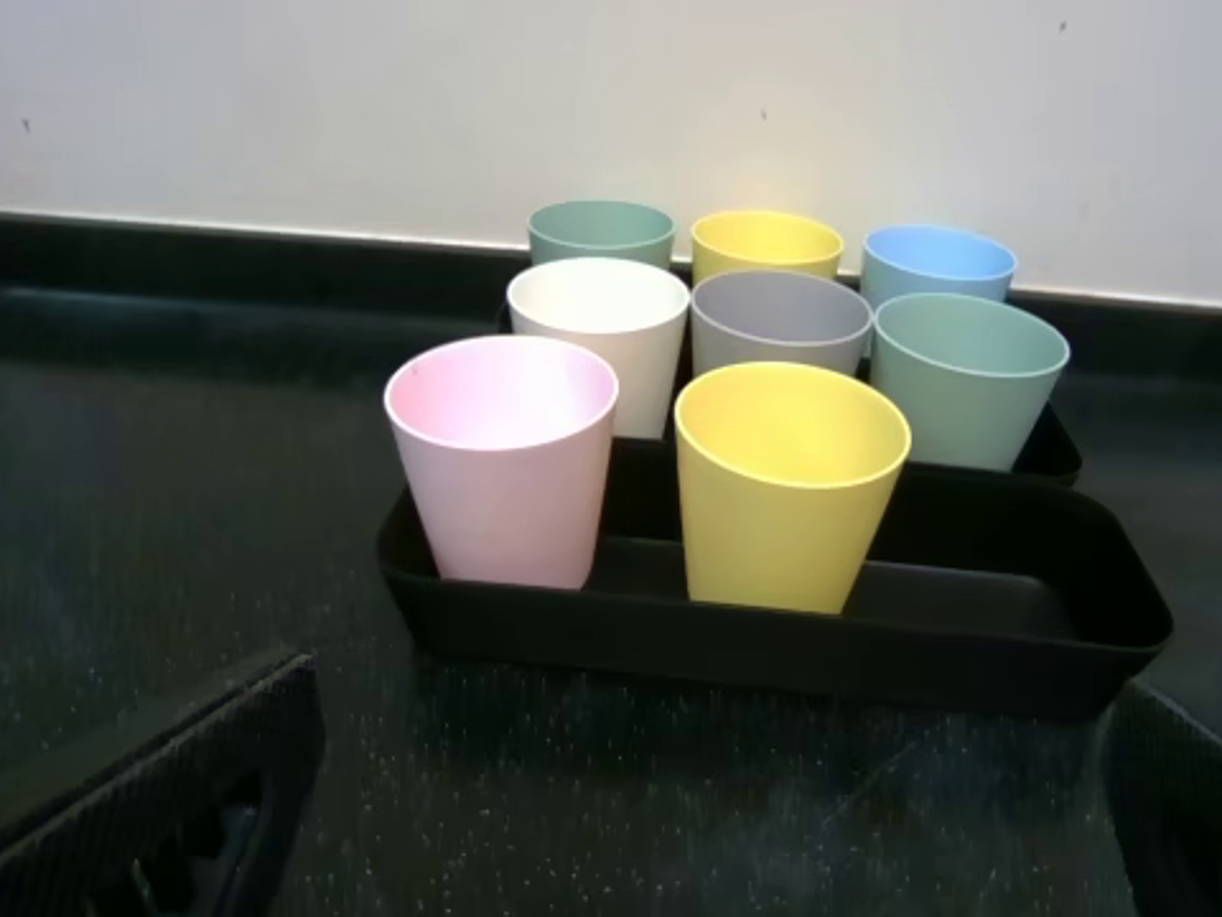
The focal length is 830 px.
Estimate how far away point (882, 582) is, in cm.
32.8
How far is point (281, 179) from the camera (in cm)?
46.7
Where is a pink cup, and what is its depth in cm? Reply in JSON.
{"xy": [500, 459], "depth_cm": 24.6}
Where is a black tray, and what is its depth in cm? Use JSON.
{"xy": [991, 612], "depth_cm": 31.8}
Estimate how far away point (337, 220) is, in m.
0.480
